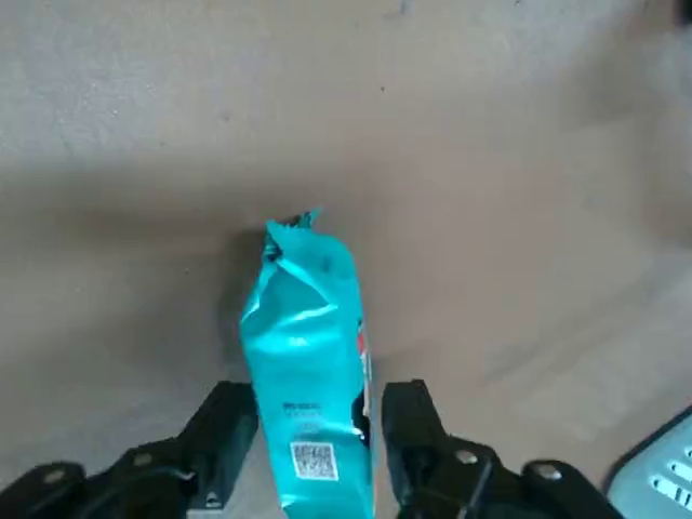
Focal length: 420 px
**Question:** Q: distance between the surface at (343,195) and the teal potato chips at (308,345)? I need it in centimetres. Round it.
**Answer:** 7 cm

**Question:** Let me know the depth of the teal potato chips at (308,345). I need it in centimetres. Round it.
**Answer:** 13 cm

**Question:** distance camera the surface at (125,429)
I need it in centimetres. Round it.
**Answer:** 16 cm

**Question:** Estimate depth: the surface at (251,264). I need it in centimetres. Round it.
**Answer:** 16 cm

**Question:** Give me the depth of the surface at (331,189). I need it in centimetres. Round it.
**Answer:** 17 cm

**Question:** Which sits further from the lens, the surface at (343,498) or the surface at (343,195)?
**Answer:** the surface at (343,195)

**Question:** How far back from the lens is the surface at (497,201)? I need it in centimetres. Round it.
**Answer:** 20 cm

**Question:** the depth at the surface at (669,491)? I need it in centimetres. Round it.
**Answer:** 27 cm

